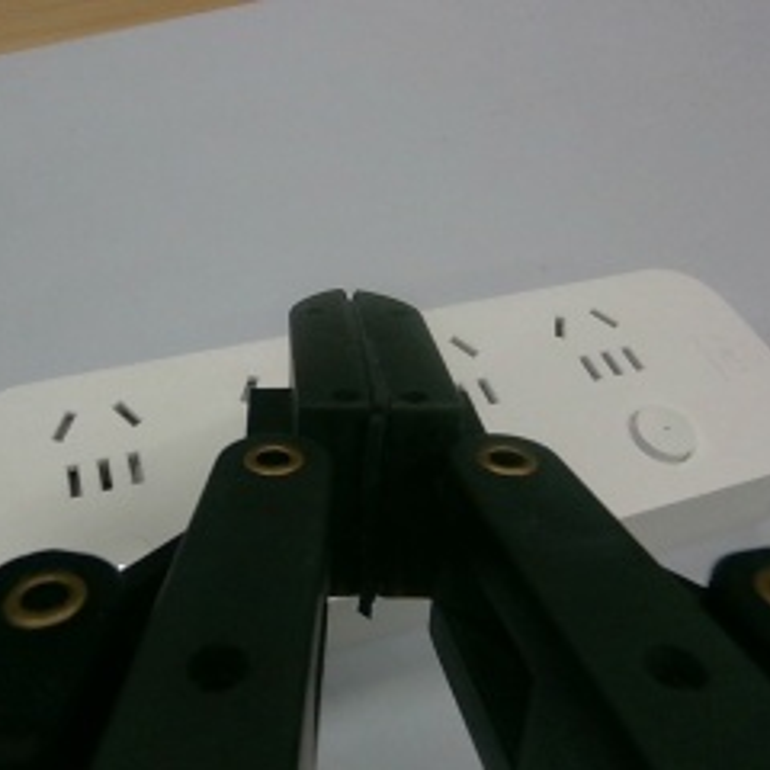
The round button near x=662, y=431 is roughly 1.5 centimeters across.
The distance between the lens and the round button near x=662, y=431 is 16.6 centimeters.
